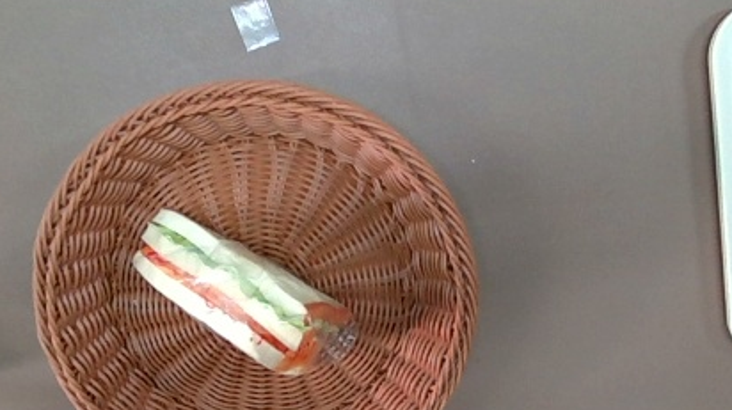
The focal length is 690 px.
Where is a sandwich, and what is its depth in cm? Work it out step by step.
Position in the image: (238, 291)
Edges: (218, 335), (264, 259)
Apparent size = √((264 − 218)² + (335 − 259)²) = 89 px
Actual size ≈ 5.6 cm
Depth = focal length × actual size / apparent size = 690 × 5.6 / 89 = 43.4 cm
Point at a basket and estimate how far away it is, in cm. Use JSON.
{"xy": [411, 373], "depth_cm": 50.7}
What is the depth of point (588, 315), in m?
0.531
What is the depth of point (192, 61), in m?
0.464
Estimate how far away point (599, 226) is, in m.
0.510
